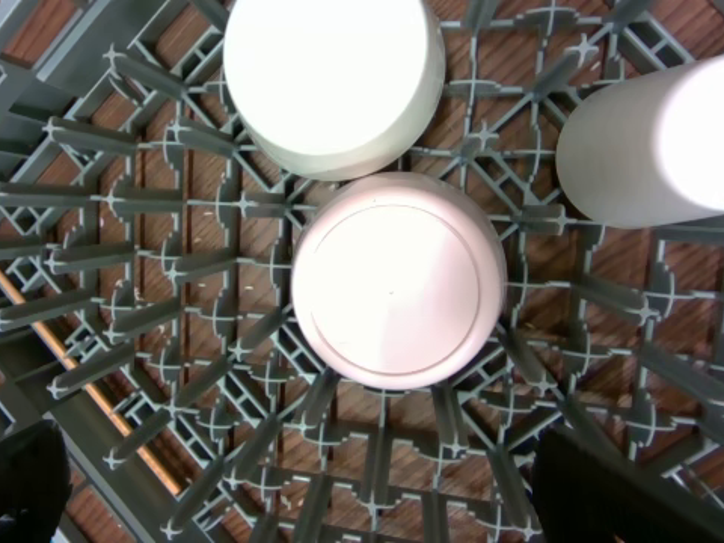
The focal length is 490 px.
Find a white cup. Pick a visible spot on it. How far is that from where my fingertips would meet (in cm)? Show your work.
Where the fingertips would meet: pixel (297, 448), depth ≈ 9.5 cm
White cup: pixel (331, 61), depth ≈ 22.7 cm
Ahead = object depth − fingertip depth = 22.7 − 9.5 = 13.2 cm
Right of the fingertips ≈ 1.5 cm
Down from the fingertips ≈ -13.2 cm
Distance = √(ahead² + right² + down²) = √(13.2² + 1.5² + (-13.2)²) = 18.7 cm
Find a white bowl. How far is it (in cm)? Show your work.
Pixel: (398, 285)
Edge pixels: (313, 221), (483, 342)
Size in the image = √((483 − 313)² + (342 − 221)²) = 209 px
True size ≈ 9.8 cm
Distance from the camera = focal length × true size / size in the image = 490 × 9.8 / 209 = 23.0 cm
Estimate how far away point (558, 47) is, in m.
0.28
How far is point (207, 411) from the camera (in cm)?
35.0
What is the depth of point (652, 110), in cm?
18.7
